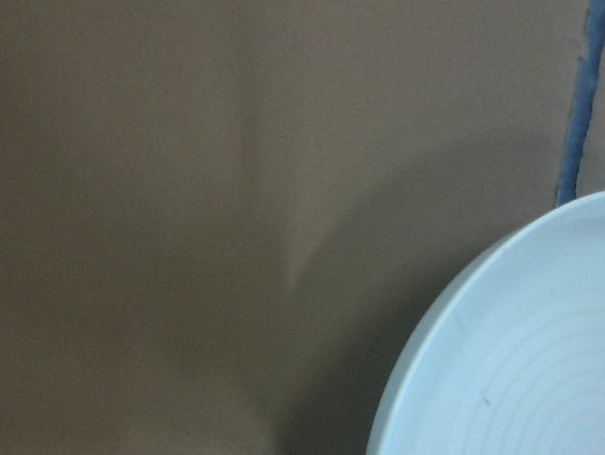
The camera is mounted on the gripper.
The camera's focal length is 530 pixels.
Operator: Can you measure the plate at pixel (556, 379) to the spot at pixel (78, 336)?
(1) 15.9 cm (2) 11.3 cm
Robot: 1
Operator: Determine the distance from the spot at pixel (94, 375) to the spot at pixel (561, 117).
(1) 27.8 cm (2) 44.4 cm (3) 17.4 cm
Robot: 3
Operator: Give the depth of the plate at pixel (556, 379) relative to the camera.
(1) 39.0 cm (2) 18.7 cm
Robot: 2
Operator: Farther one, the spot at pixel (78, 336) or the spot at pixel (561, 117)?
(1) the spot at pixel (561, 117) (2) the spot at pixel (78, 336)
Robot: 1
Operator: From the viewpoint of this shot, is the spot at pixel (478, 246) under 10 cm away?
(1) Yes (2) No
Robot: 2
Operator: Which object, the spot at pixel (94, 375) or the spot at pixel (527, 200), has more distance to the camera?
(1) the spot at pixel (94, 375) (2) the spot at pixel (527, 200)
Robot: 2
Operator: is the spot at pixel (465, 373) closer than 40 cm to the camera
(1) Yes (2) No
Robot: 1
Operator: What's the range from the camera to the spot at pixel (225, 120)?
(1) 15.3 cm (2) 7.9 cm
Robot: 1
